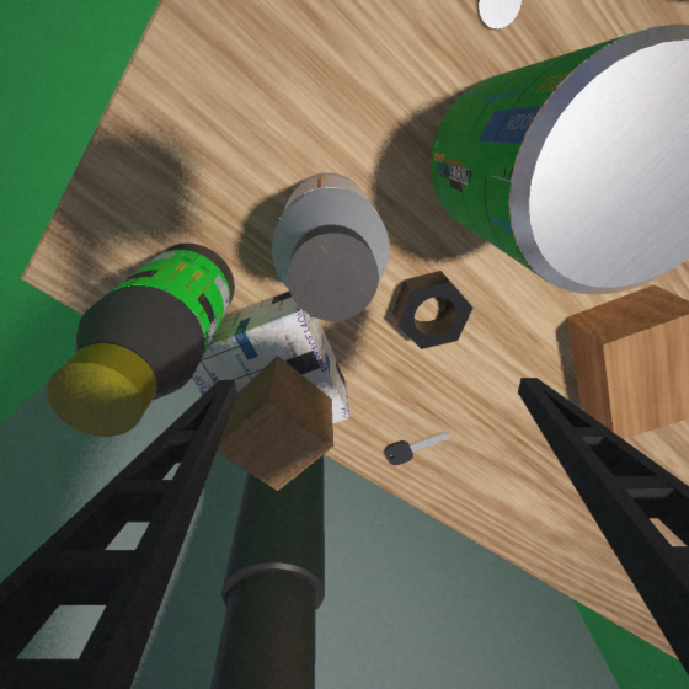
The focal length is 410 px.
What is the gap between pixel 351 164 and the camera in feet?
0.699

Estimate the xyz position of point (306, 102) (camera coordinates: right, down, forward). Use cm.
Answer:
(-1.8, -11.9, 19.9)

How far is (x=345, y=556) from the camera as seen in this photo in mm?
664

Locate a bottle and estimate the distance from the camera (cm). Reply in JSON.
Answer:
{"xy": [330, 250], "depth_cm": 12.8}

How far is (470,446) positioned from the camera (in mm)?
310

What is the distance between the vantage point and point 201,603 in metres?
0.460

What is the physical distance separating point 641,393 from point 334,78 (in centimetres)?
24.8

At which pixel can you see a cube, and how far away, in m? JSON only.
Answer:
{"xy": [278, 425], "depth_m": 0.188}

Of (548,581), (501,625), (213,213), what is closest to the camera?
(213,213)

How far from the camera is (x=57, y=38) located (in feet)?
2.657

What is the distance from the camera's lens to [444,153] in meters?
0.186

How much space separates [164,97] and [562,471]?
0.368 metres

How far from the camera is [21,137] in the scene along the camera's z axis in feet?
2.906

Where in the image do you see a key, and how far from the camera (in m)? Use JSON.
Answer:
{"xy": [406, 449], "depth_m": 0.304}

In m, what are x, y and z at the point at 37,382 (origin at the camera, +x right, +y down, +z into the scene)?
(-0.886, 0.108, 1.172)

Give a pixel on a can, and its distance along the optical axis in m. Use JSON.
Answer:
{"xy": [577, 161], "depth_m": 0.115}

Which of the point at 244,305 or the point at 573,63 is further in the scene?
the point at 244,305

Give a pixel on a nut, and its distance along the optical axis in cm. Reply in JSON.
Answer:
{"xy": [439, 325], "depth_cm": 24.8}

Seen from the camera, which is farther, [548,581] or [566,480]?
[548,581]

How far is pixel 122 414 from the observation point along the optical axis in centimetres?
13.8

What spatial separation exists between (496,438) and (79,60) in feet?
3.479

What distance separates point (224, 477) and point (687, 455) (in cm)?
55.3

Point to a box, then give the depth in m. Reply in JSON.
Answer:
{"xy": [271, 338], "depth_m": 0.213}
